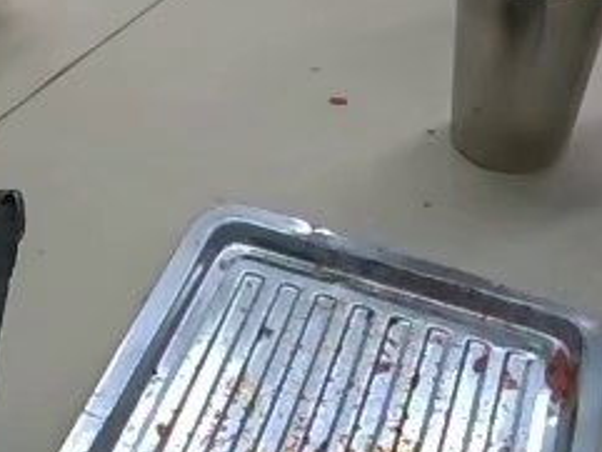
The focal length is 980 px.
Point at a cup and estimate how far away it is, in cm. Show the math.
Location: (528, 36)
Edge pixels: (456, 41), (601, 43)
Apparent size = sqrt((601 - 456)^2 + (43 - 41)^2) = 145 px
True size: about 5.0 cm
Distance = focal length * true size / apparent size = 980 * 5.0 / 145 = 33.8 cm
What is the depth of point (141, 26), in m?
0.452
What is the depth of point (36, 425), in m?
0.280
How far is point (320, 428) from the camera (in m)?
0.276
